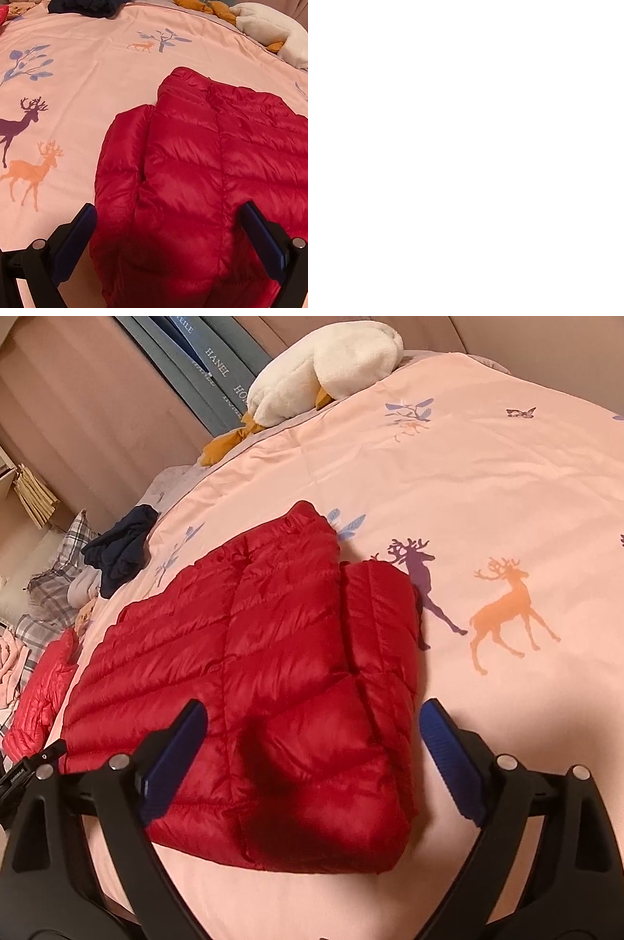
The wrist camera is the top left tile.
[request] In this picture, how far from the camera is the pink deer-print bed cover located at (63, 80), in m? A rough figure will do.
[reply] It's roughly 0.25 metres from the lens.
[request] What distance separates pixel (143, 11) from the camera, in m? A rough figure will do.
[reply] It's about 0.52 metres away.
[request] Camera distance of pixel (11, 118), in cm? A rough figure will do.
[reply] Roughly 18 centimetres from the viewpoint.
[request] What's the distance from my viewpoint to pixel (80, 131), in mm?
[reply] 201 millimetres from the camera.
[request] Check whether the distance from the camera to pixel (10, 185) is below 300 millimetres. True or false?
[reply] true
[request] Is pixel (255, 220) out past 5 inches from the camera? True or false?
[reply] false
